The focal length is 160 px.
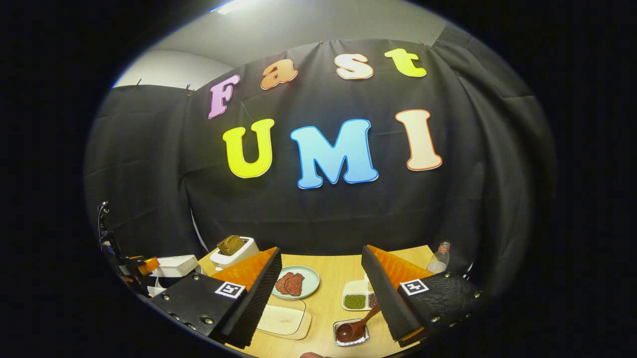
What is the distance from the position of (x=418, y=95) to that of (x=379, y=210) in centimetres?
64.7

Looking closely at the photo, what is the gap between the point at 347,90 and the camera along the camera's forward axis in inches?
24.19

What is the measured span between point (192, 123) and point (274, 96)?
0.649m

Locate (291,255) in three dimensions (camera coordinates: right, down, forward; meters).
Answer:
(-0.135, 0.400, 0.691)

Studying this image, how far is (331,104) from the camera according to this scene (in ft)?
2.091

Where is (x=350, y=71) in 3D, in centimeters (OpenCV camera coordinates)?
(14.9, -61.7, 59.9)

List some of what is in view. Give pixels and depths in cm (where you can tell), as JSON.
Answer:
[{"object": "small metal holder", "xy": [364, 339]}, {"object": "plastic bottle", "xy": [439, 259], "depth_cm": 27.5}, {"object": "wooden table", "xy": [328, 308]}, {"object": "rice cooker", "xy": [173, 266]}]

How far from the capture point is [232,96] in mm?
727

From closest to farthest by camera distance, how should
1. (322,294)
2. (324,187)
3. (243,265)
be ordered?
1. (243,265)
2. (322,294)
3. (324,187)

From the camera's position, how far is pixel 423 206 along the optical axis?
0.589 metres

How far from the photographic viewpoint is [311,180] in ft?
2.276

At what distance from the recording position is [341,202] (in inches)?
26.42

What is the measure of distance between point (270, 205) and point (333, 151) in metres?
0.415

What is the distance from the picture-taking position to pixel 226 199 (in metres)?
0.793

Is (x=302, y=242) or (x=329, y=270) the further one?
(x=302, y=242)

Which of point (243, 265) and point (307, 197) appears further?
point (307, 197)

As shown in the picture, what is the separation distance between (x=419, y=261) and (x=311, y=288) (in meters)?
0.418

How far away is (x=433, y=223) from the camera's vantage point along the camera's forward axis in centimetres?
58.2
